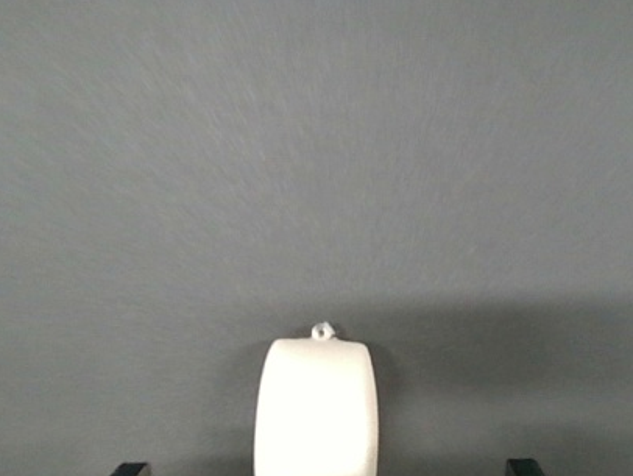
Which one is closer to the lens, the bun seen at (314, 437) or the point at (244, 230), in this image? bun seen at (314, 437)
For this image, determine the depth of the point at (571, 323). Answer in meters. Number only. 0.203
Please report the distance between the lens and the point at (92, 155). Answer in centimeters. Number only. 21.4
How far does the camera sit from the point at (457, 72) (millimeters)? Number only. 205
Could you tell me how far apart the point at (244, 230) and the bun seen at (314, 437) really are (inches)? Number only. 3.0
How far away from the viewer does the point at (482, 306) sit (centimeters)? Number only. 20.5
